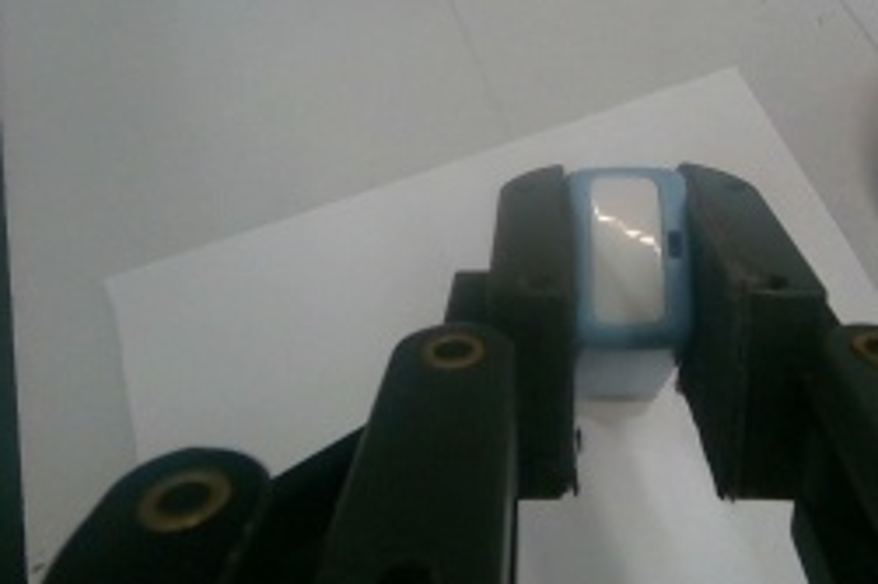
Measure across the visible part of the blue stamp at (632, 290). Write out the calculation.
Real size ≈ 3.1 cm
Edges: (628, 167), (637, 398)
Size in the image = √((637 − 628)² + (398 − 167)²) = 231 px
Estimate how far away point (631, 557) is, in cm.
13.2
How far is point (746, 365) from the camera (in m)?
0.07
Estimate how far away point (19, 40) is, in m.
0.18
